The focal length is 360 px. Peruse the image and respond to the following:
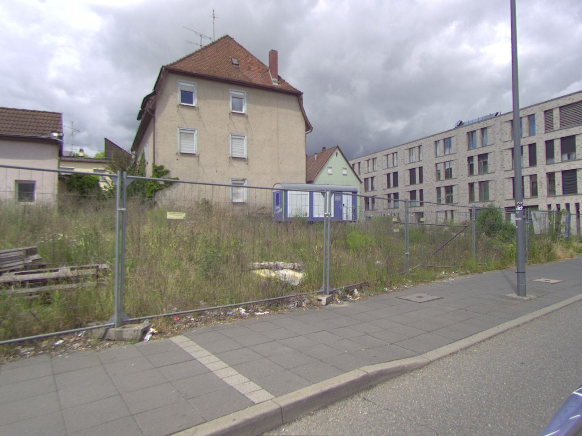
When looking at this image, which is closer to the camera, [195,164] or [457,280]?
[457,280]

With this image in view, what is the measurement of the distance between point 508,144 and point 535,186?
5.81 m

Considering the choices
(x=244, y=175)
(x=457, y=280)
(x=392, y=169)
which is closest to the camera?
(x=457, y=280)

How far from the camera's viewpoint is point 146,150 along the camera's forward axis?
2634 centimetres

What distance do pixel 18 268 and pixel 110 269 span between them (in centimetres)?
146

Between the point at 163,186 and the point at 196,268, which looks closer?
the point at 196,268

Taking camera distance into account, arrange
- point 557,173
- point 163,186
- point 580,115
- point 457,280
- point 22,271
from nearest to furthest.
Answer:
point 22,271, point 457,280, point 163,186, point 580,115, point 557,173

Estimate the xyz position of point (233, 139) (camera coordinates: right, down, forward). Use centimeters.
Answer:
(-386, -512, 2437)

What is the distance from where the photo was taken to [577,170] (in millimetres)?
36498

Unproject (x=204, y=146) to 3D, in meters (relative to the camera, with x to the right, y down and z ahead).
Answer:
(-5.59, -4.43, 23.34)

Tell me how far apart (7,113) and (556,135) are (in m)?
46.6

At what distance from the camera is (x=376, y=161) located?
65710 mm

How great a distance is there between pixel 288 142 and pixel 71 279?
72.9 ft

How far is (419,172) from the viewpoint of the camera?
55537 millimetres

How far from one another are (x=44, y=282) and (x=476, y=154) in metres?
50.8

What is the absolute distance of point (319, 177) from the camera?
156 feet

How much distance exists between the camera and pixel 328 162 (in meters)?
48.1

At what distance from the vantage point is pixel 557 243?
1417 centimetres

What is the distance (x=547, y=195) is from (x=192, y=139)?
3766cm

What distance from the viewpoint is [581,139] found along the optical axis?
3605 cm

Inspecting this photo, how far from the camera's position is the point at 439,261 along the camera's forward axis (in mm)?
10411

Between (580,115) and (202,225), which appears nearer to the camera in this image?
(202,225)

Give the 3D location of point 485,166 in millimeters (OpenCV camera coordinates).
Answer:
(24849, -6344, 45745)
